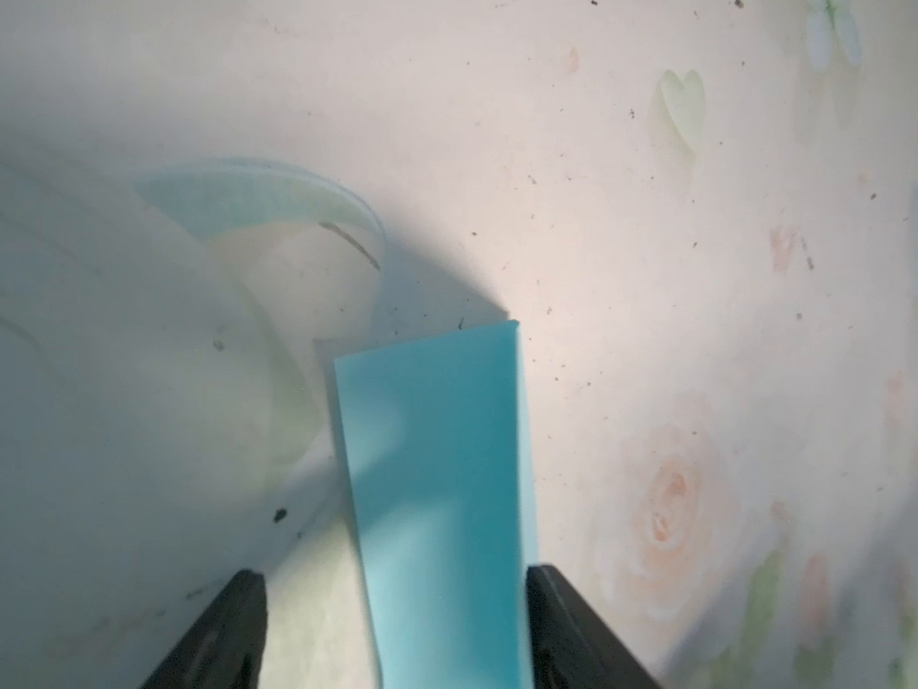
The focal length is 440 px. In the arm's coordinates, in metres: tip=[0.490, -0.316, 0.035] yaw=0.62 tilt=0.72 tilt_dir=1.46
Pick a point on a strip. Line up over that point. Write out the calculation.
Strip: at (439, 483)
Going straight down, the gripper lands at: (358, 540)
Error right in the picture ≈ 0.025 m
Error up in the picture ≈ 0.011 m
Picture right, in the arm's axes = (cos(yaw), sin(yaw)) = (cos(0.62), sin(0.62)) = (0.814, 0.581)
Picture up, in the arm's axes = (-sin(yaw), cos(yaw)) = (-0.581, 0.814)
Move = error right × picture right + error up × picture up = 0.025 × (0.814, 0.581) + 0.011 × (-0.581, 0.814) = (0.014, 0.023) m
Target = tip + move = (0.490, -0.316) + (0.014, 0.023) = (0.504, -0.293) m
Distance to move = √(0.014² + 0.023²) = 0.027 m
Lined up before moving (within 0.02 m)? 0.027 ≥ 0.02, so no
